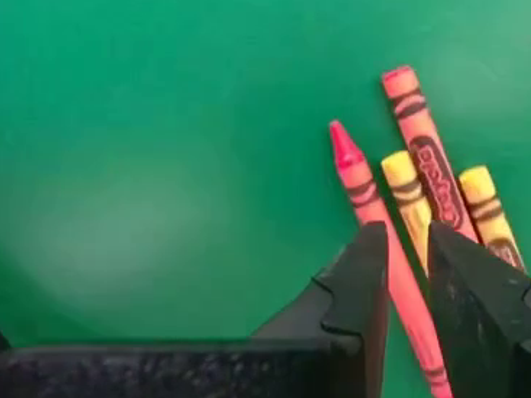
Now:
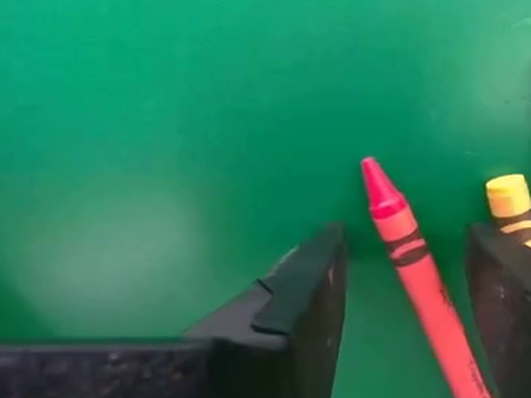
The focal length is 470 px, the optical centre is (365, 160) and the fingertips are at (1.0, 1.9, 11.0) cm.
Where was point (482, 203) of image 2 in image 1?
[381, 175]
